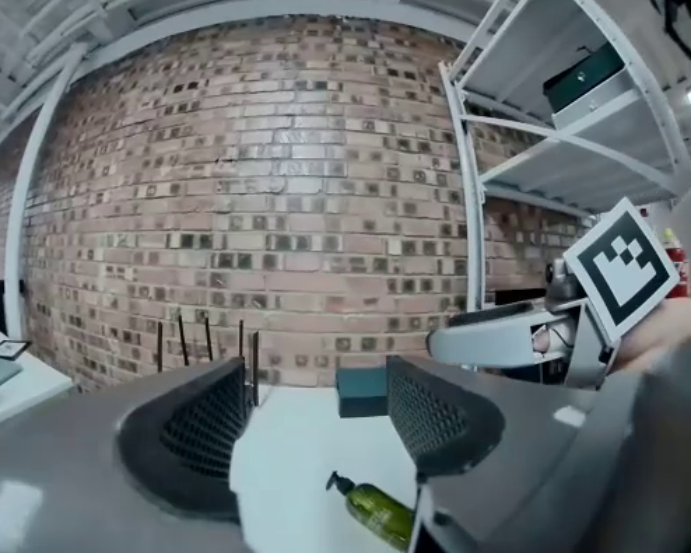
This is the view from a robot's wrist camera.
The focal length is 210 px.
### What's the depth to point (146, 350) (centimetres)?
55.1 cm

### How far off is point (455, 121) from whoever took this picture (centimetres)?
62.5 cm

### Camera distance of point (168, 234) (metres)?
0.553 m

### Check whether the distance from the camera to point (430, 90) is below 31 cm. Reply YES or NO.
NO

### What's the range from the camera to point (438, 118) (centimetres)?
67.0 cm

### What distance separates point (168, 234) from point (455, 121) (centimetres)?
109.7 cm

